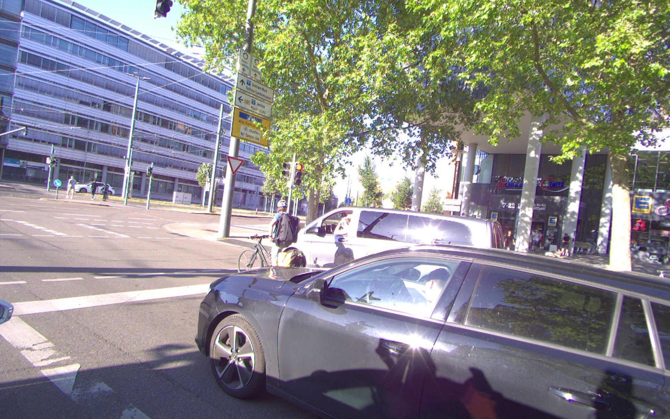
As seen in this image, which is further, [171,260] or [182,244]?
[182,244]

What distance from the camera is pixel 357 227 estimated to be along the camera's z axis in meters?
7.44

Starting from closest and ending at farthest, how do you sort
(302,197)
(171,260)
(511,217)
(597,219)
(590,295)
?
(590,295) → (171,260) → (302,197) → (597,219) → (511,217)

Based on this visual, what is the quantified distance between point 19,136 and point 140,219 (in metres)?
43.5

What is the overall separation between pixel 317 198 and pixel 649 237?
104 feet

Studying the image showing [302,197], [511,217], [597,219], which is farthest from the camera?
[511,217]

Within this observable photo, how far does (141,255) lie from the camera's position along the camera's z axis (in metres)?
8.57

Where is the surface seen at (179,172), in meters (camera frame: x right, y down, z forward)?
(-29.28, -8.27, 64.26)

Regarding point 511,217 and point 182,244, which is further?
point 511,217

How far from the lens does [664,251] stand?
30133 millimetres

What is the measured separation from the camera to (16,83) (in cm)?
4576

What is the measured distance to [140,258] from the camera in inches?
321

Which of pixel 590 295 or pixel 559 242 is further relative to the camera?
pixel 559 242

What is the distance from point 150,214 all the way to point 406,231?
21.7 metres

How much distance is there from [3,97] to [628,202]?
216 feet

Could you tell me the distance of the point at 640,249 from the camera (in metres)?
31.1

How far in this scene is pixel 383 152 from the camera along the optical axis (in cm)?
1821

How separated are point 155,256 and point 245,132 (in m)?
7.58

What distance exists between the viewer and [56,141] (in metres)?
49.2

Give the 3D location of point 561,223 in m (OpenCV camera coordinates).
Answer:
(19.66, 0.41, 30.04)

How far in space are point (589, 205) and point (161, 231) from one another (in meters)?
37.0

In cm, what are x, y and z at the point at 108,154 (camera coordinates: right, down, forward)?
(-3596, -978, 5430)

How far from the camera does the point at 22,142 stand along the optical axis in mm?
46565
